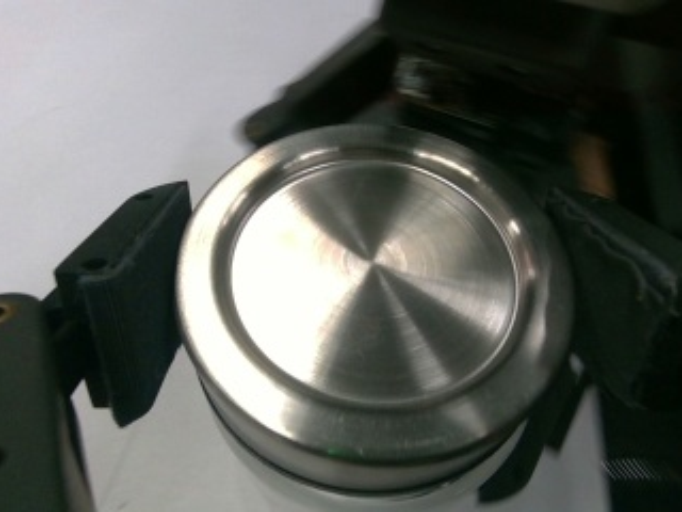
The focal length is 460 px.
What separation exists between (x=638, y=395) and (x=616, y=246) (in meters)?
0.026

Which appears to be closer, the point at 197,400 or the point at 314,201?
the point at 314,201

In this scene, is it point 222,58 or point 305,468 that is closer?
point 305,468

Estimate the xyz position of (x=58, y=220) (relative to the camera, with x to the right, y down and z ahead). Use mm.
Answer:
(-164, -20, 263)

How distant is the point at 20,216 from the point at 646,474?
34.4 cm

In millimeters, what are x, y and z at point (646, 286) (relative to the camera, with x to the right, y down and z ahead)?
(50, 5, 75)

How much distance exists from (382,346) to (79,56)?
15.75 inches

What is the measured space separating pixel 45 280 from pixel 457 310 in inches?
9.31

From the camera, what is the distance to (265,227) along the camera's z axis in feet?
0.297

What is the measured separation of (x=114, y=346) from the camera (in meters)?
0.075

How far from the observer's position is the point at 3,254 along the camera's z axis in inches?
9.78

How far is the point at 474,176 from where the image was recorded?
3.83 inches

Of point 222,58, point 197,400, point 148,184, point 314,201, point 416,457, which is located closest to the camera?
point 416,457

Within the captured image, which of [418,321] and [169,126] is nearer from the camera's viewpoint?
[418,321]

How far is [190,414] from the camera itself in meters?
0.203

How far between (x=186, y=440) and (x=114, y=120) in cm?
23.1

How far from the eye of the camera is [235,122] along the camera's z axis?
320 millimetres

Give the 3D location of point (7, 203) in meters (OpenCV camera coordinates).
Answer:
(-0.198, -0.031, 0.269)

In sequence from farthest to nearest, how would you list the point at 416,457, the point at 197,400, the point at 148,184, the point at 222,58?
the point at 222,58 → the point at 148,184 → the point at 197,400 → the point at 416,457

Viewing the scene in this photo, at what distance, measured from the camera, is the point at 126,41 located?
1.252ft

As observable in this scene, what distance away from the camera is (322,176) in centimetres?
9.7

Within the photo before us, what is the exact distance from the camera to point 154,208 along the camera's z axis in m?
0.091

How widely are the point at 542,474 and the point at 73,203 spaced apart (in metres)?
0.284
